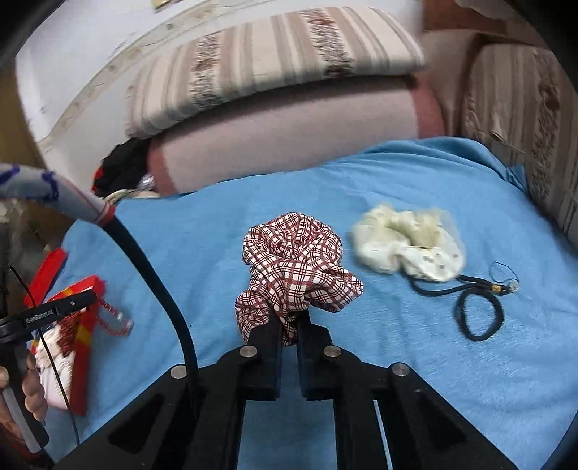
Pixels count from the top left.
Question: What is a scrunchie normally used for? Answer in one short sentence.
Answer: It is used to tie back hair.

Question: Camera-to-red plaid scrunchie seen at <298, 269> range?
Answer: approximately 101 millimetres

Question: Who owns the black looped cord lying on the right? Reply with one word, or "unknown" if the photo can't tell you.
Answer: Unknown

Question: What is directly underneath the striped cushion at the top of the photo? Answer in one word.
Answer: Cushion

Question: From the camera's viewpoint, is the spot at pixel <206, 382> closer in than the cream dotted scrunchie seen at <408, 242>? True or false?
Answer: true

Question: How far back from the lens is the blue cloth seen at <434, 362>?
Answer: approximately 150 millimetres

